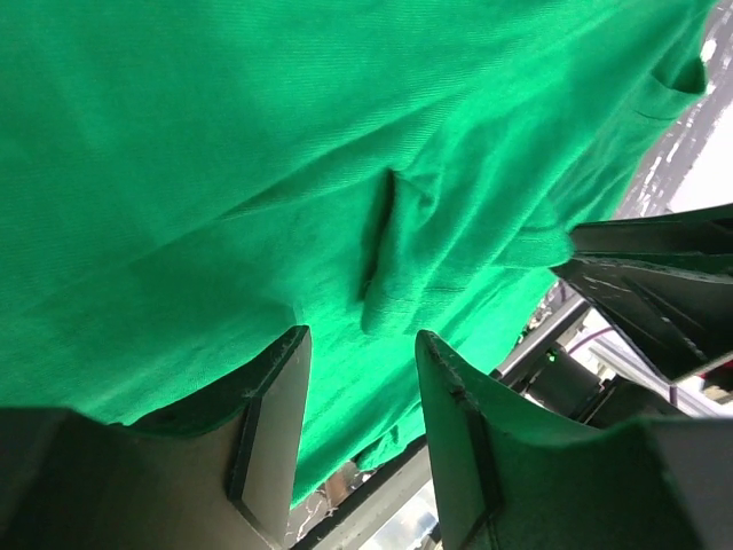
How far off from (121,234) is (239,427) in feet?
0.147

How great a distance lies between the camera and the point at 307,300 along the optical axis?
0.146 m

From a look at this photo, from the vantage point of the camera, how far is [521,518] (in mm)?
59

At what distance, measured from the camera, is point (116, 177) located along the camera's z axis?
80 mm

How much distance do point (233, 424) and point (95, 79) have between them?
0.058m

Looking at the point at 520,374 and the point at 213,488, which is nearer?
the point at 213,488

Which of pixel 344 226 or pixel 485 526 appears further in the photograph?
pixel 344 226

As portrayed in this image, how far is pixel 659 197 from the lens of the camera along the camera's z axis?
18.40 inches

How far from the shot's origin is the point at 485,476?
0.068 meters

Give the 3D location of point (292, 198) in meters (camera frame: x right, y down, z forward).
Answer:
(-0.019, -0.020, 0.110)

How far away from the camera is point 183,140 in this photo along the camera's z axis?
0.084 m

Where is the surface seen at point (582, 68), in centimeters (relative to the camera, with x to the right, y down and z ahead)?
(8.5, -8.4, 17.6)

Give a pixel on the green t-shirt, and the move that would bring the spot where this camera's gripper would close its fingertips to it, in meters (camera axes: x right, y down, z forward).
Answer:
(345, 138), offset (-0.004, -0.053, -0.042)

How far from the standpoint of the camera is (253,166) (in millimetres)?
95

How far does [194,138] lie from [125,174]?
14mm

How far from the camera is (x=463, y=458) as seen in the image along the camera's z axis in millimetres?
84

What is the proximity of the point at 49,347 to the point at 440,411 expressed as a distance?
0.088 meters

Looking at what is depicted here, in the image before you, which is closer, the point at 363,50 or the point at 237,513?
the point at 237,513
